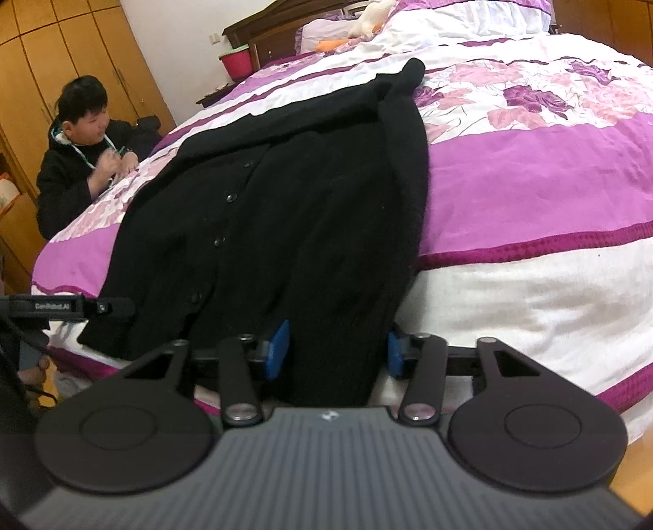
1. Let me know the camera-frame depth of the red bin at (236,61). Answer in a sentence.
In camera coordinates, the red bin at (236,61) has a depth of 195.6 cm.
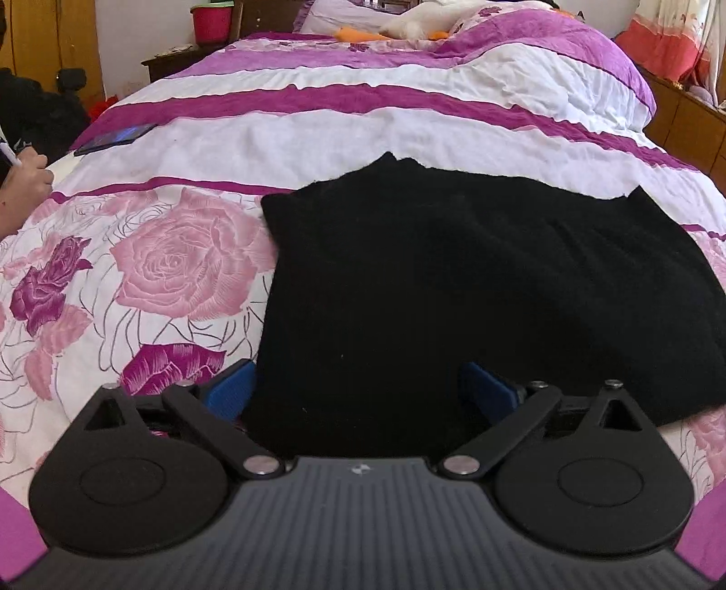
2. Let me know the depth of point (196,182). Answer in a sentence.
In camera coordinates, point (196,182) has a depth of 26.8 cm.
